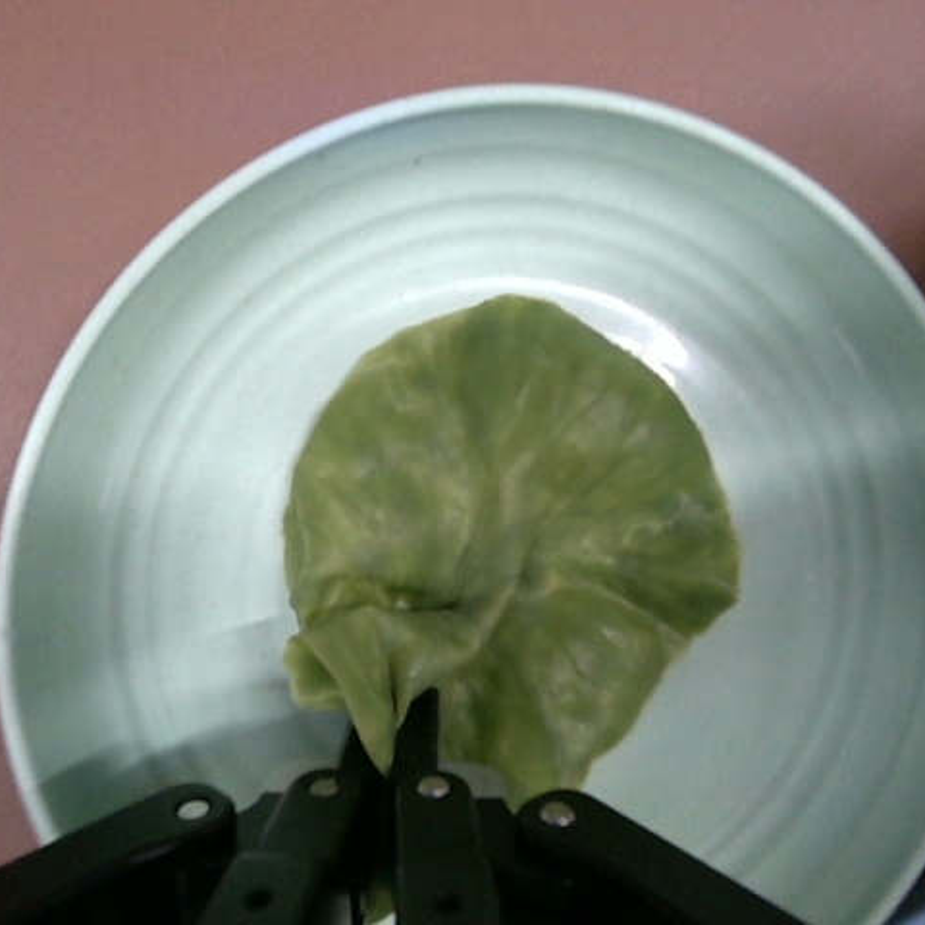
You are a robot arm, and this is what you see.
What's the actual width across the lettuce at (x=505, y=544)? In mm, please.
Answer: 86 mm
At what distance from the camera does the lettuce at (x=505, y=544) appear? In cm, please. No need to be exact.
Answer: 15 cm
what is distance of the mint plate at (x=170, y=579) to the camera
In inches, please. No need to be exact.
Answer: 6 in
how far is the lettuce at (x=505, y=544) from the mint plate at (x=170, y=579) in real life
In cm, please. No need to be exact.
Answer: 7 cm
